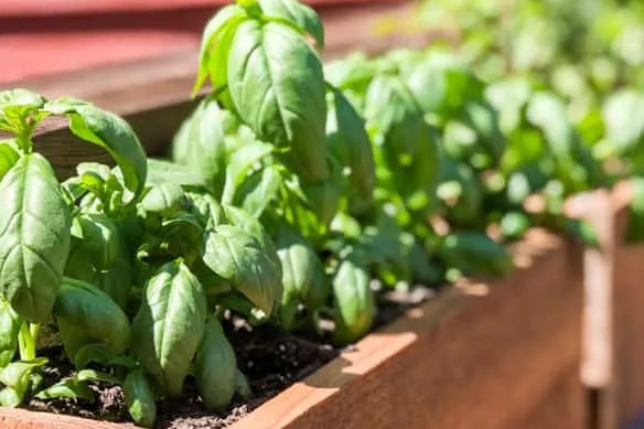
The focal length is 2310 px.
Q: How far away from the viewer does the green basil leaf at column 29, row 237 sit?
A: 0.948 m.
